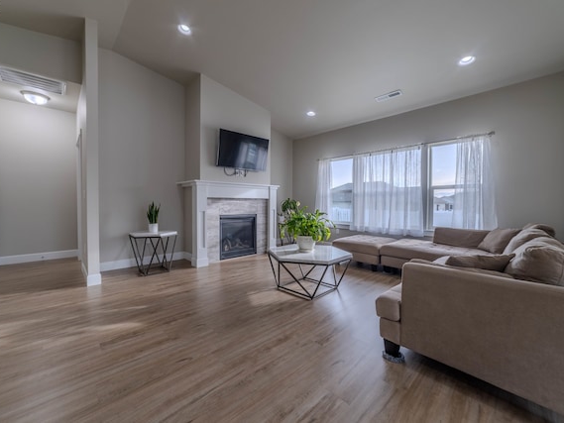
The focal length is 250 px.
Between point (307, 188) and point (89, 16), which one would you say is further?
point (307, 188)

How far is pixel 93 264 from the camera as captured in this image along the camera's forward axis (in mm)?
3241

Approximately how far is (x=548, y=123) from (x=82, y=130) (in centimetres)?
661

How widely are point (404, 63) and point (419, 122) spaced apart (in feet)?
5.13

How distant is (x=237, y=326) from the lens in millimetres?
2285

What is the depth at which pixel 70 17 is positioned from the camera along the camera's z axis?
3.08 meters

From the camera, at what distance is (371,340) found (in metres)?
2.12

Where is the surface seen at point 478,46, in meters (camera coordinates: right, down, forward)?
(2.40, -2.04, 3.25)

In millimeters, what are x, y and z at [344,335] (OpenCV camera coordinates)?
(521, 1050, 2184)

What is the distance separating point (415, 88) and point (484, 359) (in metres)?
4.08

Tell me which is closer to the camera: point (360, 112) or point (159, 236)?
point (159, 236)

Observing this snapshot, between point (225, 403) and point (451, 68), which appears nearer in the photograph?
point (225, 403)

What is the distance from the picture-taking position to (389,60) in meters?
3.61

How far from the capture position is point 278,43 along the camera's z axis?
349 centimetres

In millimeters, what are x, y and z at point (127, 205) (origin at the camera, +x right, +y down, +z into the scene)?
(-2604, -99, 4149)

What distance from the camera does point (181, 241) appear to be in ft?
15.9

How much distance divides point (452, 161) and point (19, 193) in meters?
7.54

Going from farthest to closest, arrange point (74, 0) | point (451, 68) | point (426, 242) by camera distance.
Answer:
point (426, 242)
point (451, 68)
point (74, 0)

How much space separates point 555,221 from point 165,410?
5119 mm

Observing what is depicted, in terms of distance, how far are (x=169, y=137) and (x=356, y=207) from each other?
4.12 m

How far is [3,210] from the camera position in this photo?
4.08m

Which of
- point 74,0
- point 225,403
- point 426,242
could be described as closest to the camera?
point 225,403

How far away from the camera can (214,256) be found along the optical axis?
4.66m
